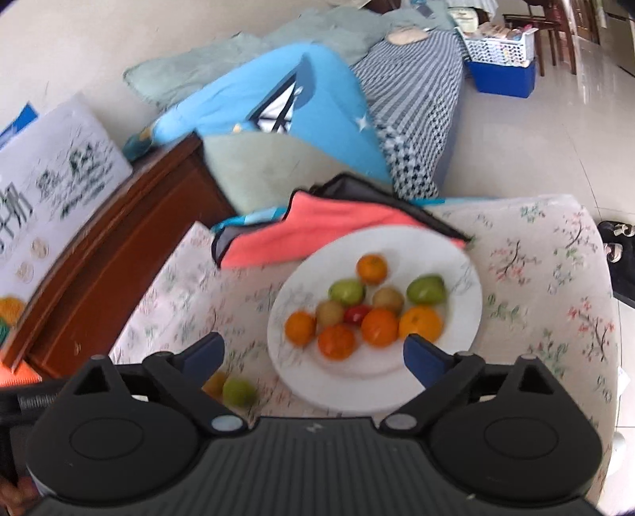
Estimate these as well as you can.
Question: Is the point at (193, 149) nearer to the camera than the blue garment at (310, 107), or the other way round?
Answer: the blue garment at (310, 107)

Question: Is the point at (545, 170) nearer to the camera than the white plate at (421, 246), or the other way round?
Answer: the white plate at (421, 246)

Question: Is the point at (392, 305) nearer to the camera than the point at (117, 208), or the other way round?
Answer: the point at (392, 305)

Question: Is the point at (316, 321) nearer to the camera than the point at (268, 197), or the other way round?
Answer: the point at (316, 321)

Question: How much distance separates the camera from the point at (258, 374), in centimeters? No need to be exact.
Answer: 27 centimeters

